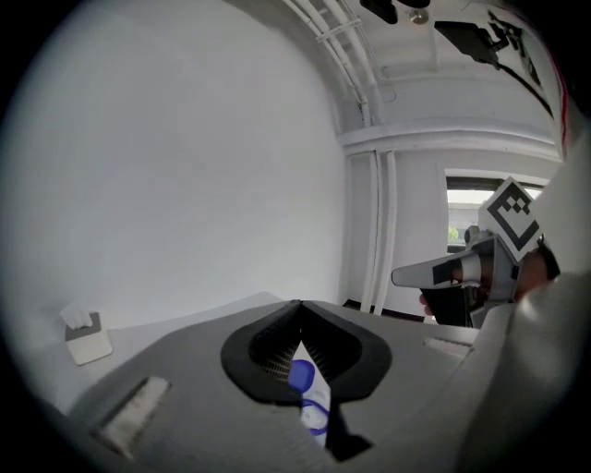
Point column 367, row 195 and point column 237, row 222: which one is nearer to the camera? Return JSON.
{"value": "point column 237, row 222"}
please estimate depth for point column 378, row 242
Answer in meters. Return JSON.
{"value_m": 1.34}
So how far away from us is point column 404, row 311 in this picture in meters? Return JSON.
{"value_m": 1.26}
